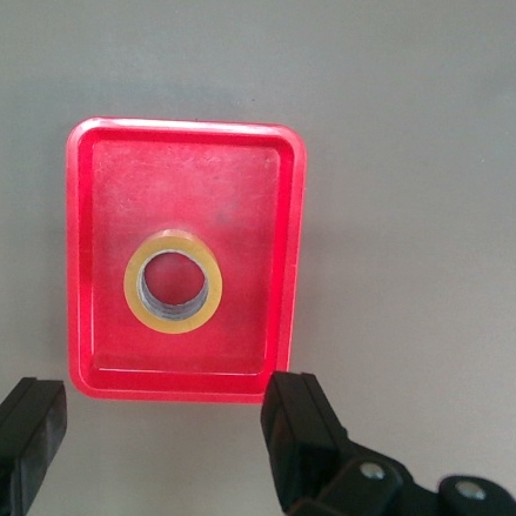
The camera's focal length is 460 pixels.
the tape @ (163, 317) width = 107 mm
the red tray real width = 263 mm
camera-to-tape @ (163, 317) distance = 517 mm
